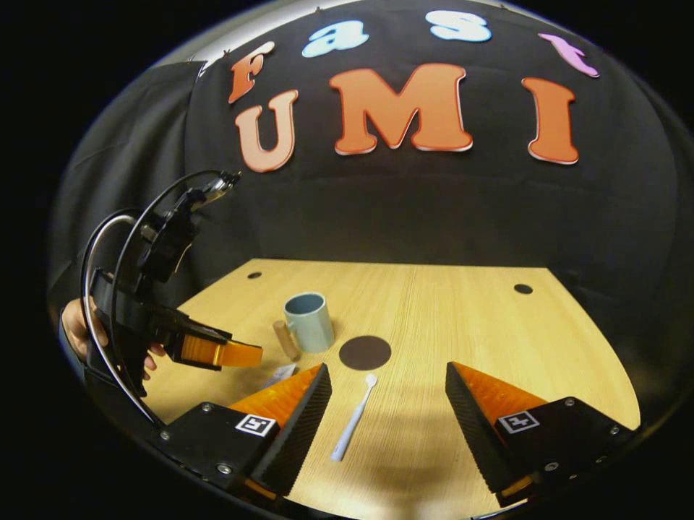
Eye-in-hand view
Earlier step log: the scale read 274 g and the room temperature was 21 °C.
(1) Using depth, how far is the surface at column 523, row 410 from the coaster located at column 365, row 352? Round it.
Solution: About 12 inches
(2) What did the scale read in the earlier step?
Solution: 274 g
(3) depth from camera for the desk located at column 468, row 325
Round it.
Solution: About 14 inches
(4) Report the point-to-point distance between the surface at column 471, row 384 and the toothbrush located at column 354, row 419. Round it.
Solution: About 8 inches
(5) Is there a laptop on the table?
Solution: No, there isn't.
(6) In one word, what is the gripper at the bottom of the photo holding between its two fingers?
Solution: Nothing
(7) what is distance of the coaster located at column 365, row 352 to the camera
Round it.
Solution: About 13 inches
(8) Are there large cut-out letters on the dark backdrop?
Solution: Yes, colourful letters are fixed to the dark backdrop.
